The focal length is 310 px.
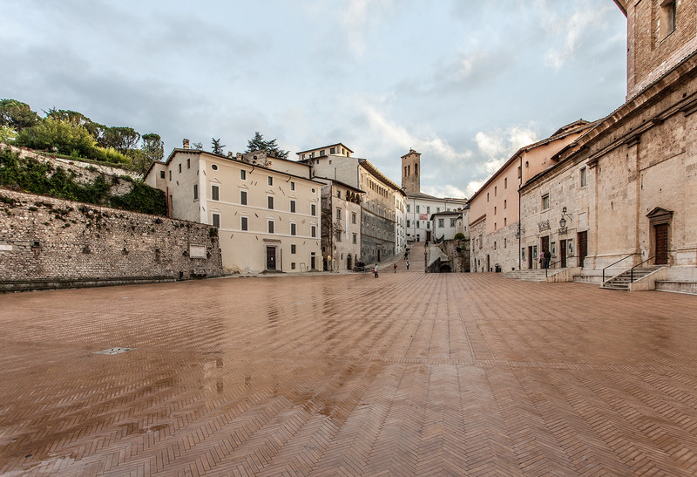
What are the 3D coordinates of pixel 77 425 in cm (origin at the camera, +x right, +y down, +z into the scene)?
(-287, 198, 327)

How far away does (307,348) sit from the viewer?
6.02 metres

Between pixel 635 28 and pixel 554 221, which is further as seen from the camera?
pixel 554 221

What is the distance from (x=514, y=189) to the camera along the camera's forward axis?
31.0 meters

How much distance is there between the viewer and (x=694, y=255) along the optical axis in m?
12.0

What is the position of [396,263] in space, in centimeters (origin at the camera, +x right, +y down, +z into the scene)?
(723, 378, 4612)

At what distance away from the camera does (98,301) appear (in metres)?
13.1

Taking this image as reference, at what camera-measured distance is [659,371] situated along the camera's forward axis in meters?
4.52

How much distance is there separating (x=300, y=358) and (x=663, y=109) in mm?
18730

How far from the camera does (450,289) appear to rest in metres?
17.5

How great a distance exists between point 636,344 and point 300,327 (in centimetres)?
699

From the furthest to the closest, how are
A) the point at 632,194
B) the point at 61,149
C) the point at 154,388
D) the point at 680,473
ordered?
1. the point at 61,149
2. the point at 632,194
3. the point at 154,388
4. the point at 680,473

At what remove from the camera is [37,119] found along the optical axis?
45.7 meters

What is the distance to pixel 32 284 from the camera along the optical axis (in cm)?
1684

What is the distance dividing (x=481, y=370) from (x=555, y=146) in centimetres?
3068

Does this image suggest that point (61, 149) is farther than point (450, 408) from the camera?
Yes

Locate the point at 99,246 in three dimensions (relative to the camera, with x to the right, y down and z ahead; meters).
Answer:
(-16.34, 0.52, 20.25)

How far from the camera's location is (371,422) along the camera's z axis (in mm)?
3285

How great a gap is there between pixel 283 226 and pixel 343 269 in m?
11.4

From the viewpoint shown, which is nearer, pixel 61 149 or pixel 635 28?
pixel 635 28

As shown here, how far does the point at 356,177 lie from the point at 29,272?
124ft

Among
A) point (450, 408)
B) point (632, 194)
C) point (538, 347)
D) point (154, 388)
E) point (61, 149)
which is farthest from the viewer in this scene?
point (61, 149)

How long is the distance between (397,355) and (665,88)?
17228 millimetres
